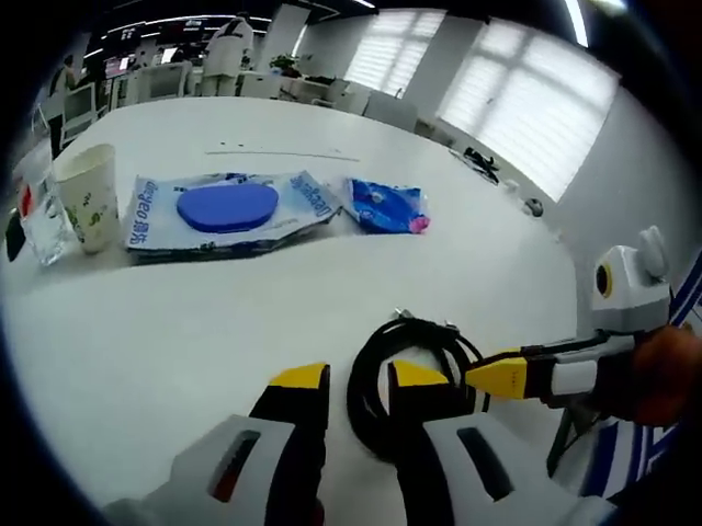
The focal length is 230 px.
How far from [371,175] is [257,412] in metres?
0.402

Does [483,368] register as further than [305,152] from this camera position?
No

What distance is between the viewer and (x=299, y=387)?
7.8cm

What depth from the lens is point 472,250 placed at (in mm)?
350

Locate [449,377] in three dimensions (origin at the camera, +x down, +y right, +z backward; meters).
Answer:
(0.096, 0.074, -0.163)

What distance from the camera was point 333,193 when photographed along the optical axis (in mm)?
305

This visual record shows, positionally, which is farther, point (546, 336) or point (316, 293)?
point (546, 336)

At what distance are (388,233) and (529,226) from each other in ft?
2.785

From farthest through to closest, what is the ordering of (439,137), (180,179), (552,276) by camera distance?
(439,137), (552,276), (180,179)

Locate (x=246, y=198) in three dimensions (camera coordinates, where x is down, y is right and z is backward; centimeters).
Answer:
(-6.4, -11.4, -21.0)

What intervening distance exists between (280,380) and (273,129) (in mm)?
504

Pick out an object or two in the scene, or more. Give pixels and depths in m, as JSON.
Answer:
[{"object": "big blue wipes pack", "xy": [227, 214], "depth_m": 0.184}]

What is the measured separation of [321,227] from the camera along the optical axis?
0.801ft

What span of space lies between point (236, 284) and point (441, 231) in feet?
0.987

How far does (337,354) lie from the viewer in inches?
5.93

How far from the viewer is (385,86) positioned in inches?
114.56

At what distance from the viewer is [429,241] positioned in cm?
31.0

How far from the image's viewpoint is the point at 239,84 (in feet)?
6.243
